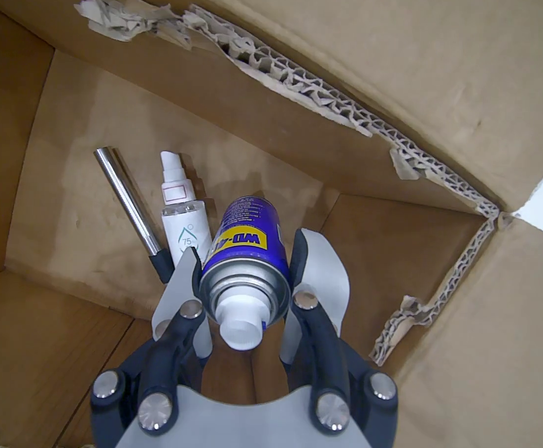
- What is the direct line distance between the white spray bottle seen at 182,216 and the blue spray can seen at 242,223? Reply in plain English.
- Roughly 92 mm.
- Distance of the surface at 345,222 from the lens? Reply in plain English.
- 222 mm or so.
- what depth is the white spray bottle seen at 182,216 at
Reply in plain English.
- Around 193 mm.
